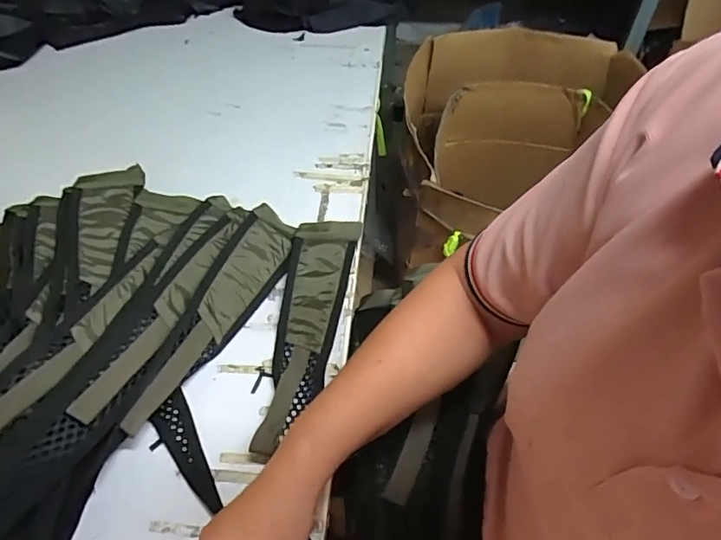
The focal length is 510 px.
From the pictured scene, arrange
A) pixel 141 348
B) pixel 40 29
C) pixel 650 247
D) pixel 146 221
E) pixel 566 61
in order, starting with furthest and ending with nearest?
pixel 566 61
pixel 40 29
pixel 146 221
pixel 141 348
pixel 650 247

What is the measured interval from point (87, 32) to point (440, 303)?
907 millimetres

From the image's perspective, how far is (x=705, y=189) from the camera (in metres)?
0.213

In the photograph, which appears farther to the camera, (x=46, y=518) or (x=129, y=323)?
(x=129, y=323)

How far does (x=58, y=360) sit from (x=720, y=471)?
0.479 metres

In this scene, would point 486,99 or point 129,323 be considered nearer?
point 129,323

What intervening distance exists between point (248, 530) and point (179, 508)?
0.417 ft

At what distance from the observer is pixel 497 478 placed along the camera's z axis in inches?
15.94

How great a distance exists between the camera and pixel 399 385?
1.290 ft

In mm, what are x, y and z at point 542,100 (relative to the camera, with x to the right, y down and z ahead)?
(478, -446, 1334)

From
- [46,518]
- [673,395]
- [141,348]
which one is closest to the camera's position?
[673,395]

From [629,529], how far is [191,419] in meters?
0.384

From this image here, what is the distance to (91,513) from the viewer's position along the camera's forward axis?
43.3cm

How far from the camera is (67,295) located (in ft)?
1.651

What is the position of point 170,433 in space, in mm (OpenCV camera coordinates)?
(-177, 152, 472)

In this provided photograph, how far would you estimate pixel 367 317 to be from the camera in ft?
2.075

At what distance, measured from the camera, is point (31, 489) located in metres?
0.388

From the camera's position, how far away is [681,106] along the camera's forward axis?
0.767 feet

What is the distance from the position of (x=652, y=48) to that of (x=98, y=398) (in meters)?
1.954

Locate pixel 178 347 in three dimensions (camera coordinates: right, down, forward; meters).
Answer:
(-0.175, 0.075, 0.488)

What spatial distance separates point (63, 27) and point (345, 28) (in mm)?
512

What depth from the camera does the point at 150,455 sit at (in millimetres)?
461
